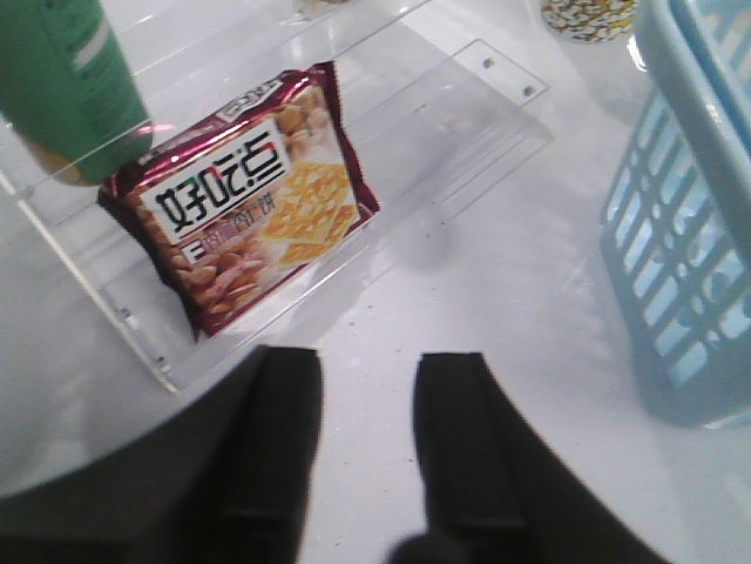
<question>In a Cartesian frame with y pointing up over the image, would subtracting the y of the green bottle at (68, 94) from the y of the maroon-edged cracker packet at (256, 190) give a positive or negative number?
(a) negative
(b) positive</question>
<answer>(a)</answer>
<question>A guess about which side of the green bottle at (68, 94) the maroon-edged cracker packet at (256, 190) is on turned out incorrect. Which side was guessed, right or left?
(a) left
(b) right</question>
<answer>(a)</answer>
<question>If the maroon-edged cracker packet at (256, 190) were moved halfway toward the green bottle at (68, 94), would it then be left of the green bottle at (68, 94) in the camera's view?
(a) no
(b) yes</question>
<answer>(a)</answer>
